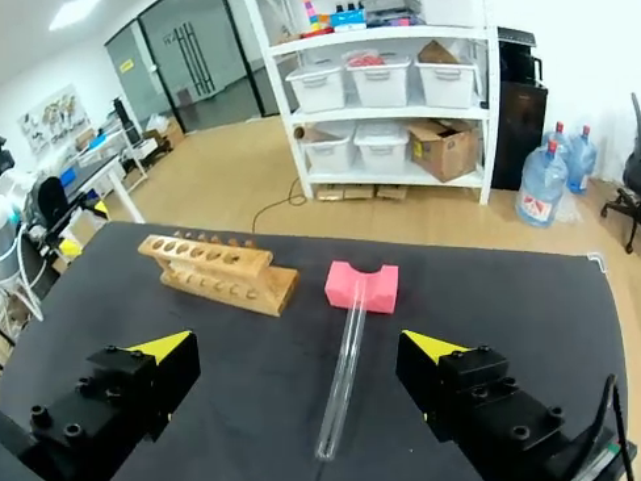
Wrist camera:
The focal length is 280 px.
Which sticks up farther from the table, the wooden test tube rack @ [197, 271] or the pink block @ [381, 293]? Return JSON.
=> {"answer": "wooden test tube rack"}
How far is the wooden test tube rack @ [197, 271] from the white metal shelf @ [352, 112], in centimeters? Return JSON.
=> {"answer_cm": 122}
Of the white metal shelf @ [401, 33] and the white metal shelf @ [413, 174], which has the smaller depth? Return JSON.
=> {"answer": "white metal shelf @ [401, 33]"}
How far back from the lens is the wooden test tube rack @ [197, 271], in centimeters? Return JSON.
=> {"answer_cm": 42}
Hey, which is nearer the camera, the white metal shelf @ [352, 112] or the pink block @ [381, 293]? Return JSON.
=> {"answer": "pink block"}
